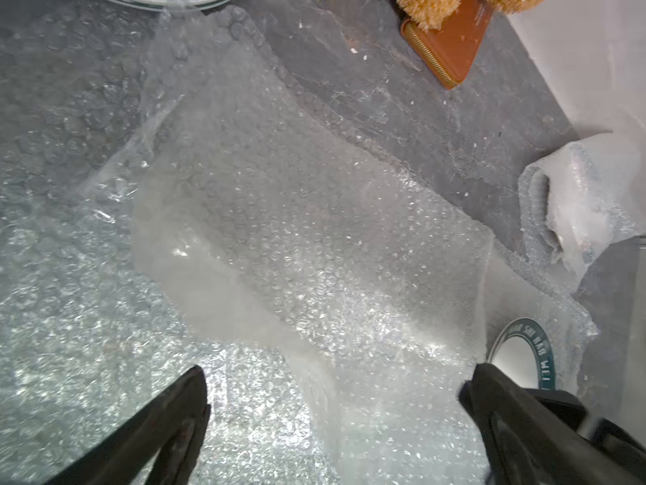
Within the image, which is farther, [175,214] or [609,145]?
[609,145]

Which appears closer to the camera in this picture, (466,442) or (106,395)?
(106,395)

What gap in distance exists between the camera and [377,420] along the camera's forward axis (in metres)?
0.26

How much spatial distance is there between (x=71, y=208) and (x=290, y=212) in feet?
0.46

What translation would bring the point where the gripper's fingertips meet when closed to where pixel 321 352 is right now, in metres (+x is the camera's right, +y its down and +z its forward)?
(-0.007, 0.042, 0.147)

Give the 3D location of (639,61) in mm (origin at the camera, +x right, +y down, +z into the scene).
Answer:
(513, -274, 394)

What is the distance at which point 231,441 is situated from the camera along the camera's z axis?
0.697ft

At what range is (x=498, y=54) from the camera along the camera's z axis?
377mm

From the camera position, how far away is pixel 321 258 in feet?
0.81

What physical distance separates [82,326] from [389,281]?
237 millimetres

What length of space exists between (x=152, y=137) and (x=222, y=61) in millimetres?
79

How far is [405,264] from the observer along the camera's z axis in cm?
28.5

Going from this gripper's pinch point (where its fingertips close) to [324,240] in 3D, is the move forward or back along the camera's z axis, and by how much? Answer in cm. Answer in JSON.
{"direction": "forward", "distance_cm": 15.2}

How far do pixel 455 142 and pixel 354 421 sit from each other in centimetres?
31.4

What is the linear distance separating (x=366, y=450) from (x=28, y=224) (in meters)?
0.30

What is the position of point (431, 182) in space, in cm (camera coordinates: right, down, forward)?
(12.7, -6.6, 30.6)

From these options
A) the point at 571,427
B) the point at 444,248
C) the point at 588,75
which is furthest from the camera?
the point at 588,75

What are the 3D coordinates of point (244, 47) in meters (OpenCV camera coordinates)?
(-0.064, -0.152, 0.227)

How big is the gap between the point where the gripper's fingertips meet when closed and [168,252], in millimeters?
161

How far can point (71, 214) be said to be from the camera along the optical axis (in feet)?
0.59

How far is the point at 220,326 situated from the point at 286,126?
6.41 inches

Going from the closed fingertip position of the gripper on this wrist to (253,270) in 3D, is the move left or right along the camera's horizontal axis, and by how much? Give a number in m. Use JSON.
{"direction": "left", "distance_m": 0.061}

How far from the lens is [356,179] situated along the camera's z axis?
265 millimetres

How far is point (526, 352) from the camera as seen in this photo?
0.37 meters

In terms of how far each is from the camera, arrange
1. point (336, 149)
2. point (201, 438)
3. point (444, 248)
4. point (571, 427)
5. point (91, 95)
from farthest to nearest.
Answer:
point (444, 248) → point (336, 149) → point (91, 95) → point (571, 427) → point (201, 438)

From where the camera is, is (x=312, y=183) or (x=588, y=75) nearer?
(x=312, y=183)

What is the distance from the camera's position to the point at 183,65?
0.683ft
